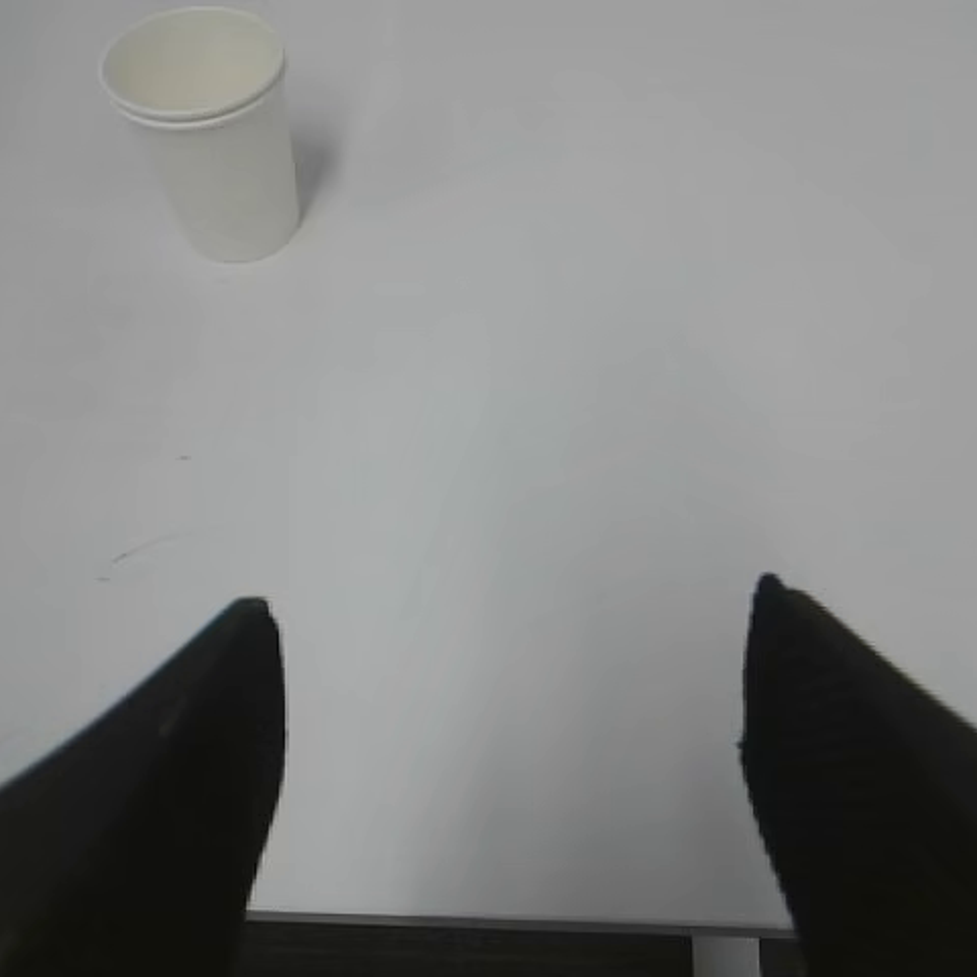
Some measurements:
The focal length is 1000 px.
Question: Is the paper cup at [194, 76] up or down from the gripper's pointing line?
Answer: Move the gripper up.

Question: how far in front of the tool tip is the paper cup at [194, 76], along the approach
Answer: 14.5 in ahead.

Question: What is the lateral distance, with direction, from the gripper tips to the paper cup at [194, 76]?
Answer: 5.1 in left, approximately.

